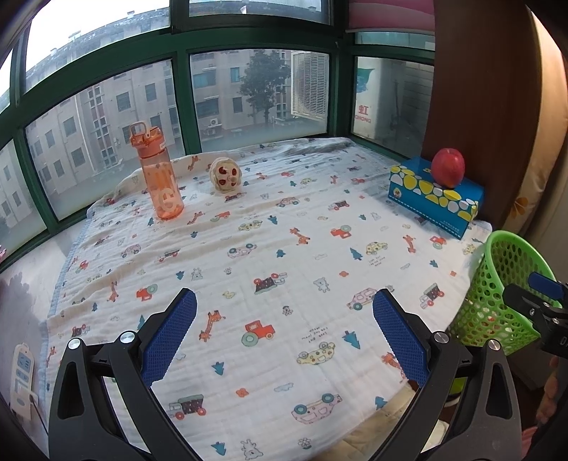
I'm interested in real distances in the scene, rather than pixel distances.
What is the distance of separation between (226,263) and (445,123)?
0.627 meters

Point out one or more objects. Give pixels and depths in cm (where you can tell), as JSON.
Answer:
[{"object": "red apple", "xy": [448, 167], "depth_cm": 34.4}, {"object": "see-through orange plastic water bottle", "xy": [160, 177]}]

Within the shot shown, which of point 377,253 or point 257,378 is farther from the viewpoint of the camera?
point 377,253

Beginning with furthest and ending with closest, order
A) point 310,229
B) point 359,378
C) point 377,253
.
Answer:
1. point 310,229
2. point 377,253
3. point 359,378

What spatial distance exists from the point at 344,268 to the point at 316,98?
0.766 meters

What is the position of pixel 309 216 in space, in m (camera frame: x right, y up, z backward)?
(0.054, 0.029, -0.464)

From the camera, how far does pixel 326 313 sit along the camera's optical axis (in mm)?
286

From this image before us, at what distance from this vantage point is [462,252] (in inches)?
13.40

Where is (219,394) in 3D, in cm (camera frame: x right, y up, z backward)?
(-7.7, -19.4, -19.8)

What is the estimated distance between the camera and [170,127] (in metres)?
0.582

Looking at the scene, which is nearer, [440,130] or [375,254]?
[375,254]

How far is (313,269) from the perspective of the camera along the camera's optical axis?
1.155 ft

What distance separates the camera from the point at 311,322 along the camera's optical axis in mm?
276

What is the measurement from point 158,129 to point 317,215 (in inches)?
15.52

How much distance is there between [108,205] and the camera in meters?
0.537

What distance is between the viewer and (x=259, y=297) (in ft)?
1.024

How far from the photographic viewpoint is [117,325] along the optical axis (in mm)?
258

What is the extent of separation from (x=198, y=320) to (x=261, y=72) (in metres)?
0.767
